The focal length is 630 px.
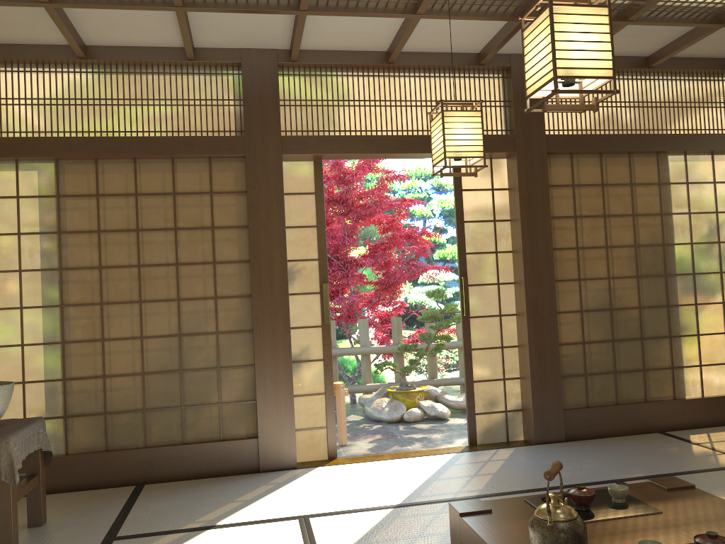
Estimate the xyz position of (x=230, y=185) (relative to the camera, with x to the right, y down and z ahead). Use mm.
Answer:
(-949, -623, 4511)

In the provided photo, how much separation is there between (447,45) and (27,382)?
3.77m

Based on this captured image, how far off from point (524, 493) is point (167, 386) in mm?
2461

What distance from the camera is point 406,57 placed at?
4703mm

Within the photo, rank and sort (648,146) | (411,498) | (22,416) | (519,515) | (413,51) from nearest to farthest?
(519,515) → (411,498) → (22,416) → (413,51) → (648,146)

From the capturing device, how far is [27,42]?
420 centimetres

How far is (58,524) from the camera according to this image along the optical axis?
349cm

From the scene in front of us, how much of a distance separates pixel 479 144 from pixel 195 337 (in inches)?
94.9

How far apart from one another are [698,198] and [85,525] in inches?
199

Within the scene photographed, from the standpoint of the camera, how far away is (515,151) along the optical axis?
482 centimetres

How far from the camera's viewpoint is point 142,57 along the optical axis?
14.3 ft

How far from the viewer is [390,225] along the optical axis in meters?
8.28

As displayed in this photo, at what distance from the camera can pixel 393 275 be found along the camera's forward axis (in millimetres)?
8209

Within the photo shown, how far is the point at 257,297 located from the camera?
442cm

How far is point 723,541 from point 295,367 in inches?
127

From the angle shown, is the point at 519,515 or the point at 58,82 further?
the point at 58,82

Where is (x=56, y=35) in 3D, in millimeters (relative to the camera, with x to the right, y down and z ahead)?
(-2012, -1551, 4125)

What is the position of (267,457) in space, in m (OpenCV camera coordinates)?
(-0.66, 1.29, 4.38)

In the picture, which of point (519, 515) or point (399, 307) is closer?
point (519, 515)

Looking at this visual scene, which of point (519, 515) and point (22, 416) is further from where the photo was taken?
point (22, 416)

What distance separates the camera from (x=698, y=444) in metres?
4.48

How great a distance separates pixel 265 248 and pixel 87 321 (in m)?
1.31

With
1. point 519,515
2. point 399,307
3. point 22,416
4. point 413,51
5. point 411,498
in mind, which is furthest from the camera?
point 399,307
